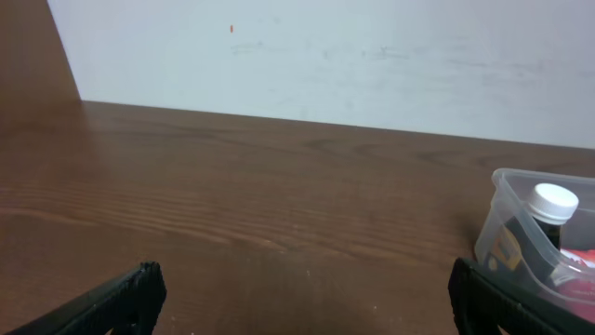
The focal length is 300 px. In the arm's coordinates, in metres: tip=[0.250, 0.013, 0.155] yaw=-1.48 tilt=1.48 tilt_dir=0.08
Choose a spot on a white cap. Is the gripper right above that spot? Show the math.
White cap: pixel (552, 204)
Spot straight below the gripper: below the image
Offset right in the image ≈ 0.202 m
Offset up in the image ≈ 0.121 m
Image right, in the arm's axes = (cos(yaw), sin(yaw)) = (cos(-1.48), sin(-1.48)) = (0.091, -0.996)
Image up, in the arm's axes = (-sin(yaw), cos(yaw)) = (0.996, 0.091)
Move = offset right × image right + offset up × image up = 0.202 × (0.091, -0.996) + 0.121 × (0.996, 0.091) = (0.139, -0.190) m
Goal = tip + move = (0.250, 0.013) + (0.139, -0.190) = (0.389, -0.177) m
Length of the move = √(0.139² + (-0.190)²) = 0.235 m
Lined up (within 0.02 m)? 0.235 ≥ 0.02, so no
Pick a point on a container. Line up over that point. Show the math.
Container: pixel (517, 252)
Spot straight below the gripper: below the image
Offset right in the image ≈ 0.193 m
Offset up in the image ≈ 0.117 m
Image right, in the arm's axes = (cos(yaw), sin(yaw)) = (cos(-1.48), sin(-1.48)) = (0.091, -0.996)
Image up, in the arm's axes = (-sin(yaw), cos(yaw)) = (0.996, 0.091)
Move = offset right × image right + offset up × image up = 0.193 × (0.091, -0.996) + 0.117 × (0.996, 0.091) = (0.134, -0.182) m
Goal = tip + move = (0.250, 0.013) + (0.134, -0.182) = (0.384, -0.169) m
Length of the move = √(0.134² + (-0.182)²) = 0.226 m
Lined up before moving (within 0.02 m)? 0.226 ≥ 0.02, so no
